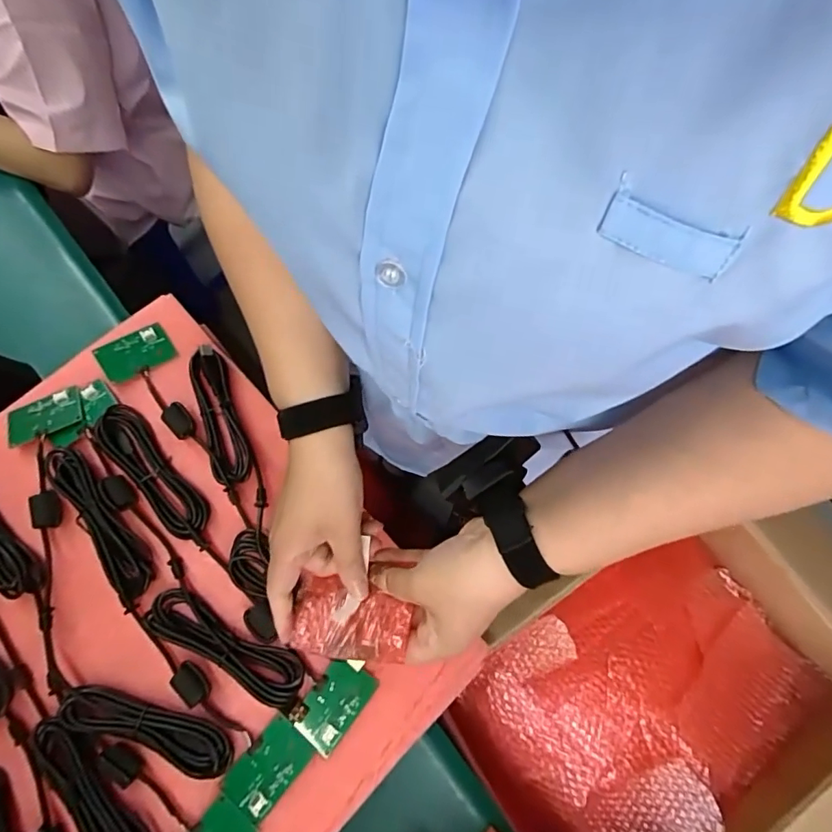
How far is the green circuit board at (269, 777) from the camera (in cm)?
41.0
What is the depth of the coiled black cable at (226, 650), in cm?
42.9
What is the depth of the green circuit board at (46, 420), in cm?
48.8
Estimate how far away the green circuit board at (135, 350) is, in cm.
51.1
